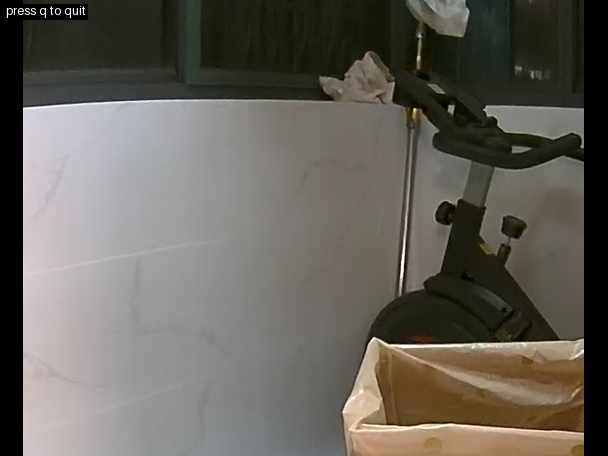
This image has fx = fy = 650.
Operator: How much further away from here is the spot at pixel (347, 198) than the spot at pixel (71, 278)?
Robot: The gap is 0.5m.
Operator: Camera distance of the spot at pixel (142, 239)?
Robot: Roughly 1.3m from the viewpoint.
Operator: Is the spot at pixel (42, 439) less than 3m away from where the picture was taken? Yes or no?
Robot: yes
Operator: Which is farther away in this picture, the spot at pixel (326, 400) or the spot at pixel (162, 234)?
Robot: My answer is the spot at pixel (326, 400).
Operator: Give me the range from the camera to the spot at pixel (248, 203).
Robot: The spot at pixel (248, 203) sits about 1.5m away.
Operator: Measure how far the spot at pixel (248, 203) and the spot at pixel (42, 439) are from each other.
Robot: The distance is about 0.7m.
